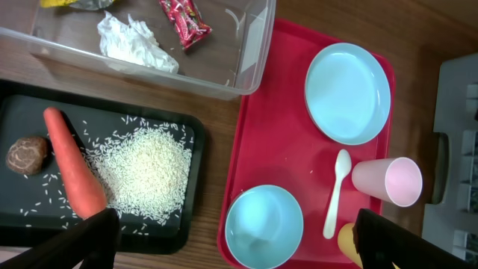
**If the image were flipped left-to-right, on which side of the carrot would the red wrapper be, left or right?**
left

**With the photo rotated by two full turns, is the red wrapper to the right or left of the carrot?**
right

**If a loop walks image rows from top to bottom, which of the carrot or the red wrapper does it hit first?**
the red wrapper

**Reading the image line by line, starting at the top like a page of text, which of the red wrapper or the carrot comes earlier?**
the red wrapper

